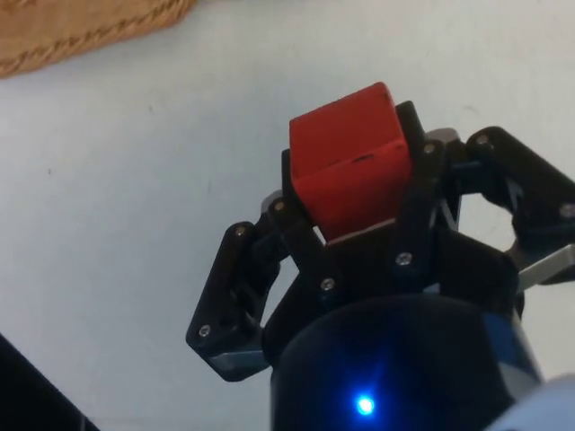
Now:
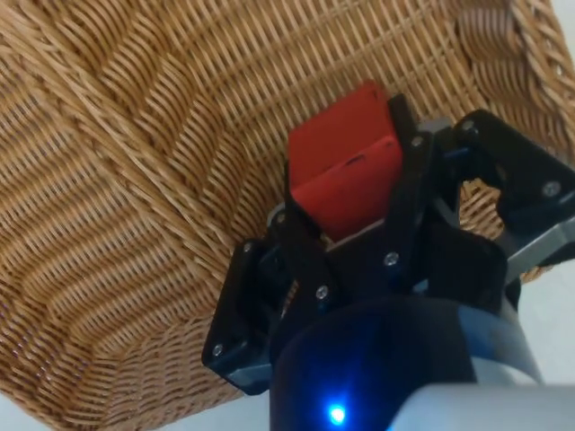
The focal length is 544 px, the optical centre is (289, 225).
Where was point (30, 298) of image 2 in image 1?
out of view
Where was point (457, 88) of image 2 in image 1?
out of view
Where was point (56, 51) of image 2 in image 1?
out of view
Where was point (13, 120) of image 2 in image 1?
out of view
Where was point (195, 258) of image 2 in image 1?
out of view
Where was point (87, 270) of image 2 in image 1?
out of view
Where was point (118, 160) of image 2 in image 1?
out of view
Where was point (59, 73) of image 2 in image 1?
out of view
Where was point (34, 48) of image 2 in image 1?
out of view
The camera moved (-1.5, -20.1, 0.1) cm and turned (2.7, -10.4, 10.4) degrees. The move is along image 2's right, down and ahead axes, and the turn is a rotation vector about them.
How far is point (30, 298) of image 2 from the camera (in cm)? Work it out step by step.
In image 1: out of view, so can't triangulate
Depth by eye ≈ 40.9 cm
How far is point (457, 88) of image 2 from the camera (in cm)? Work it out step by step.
In image 1: out of view, so can't triangulate
Depth by eye ≈ 29.7 cm
